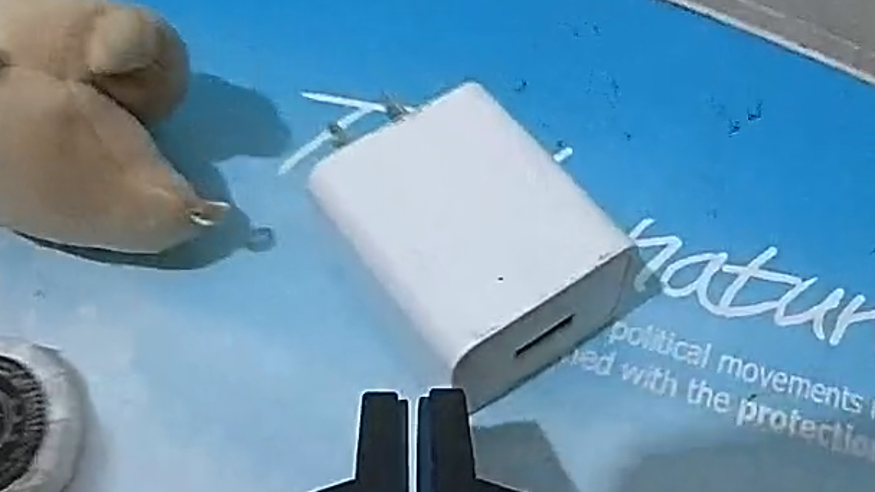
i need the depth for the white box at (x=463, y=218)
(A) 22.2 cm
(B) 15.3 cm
(B) 15.3 cm

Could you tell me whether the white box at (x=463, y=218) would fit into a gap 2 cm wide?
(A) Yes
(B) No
(B) No

